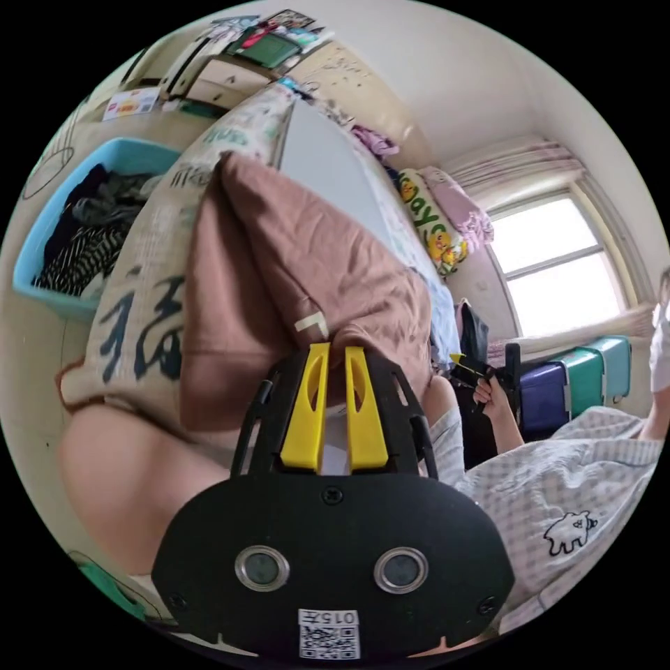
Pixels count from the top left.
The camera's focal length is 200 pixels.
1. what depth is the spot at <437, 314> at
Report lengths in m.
About 0.611 m.
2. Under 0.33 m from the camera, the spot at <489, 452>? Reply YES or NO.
NO.
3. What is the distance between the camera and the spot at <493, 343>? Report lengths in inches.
47.4 in, roughly.
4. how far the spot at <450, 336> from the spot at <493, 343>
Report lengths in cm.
Best guess: 94.9 cm.
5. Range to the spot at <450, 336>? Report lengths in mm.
648 mm from the camera.
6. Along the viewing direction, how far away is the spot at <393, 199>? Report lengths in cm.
Around 96.1 cm.
